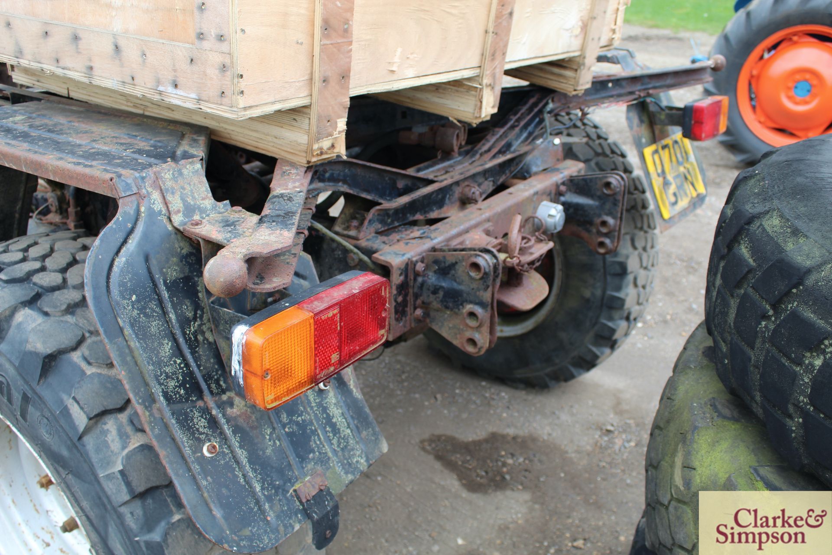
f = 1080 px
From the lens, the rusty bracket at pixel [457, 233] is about 229 centimetres away.
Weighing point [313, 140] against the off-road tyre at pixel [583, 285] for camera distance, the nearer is point [313, 140].
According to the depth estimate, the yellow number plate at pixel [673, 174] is 305 centimetres from the camera.
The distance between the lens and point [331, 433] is 200 centimetres.
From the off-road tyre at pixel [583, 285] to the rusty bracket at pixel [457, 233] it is 89 centimetres.
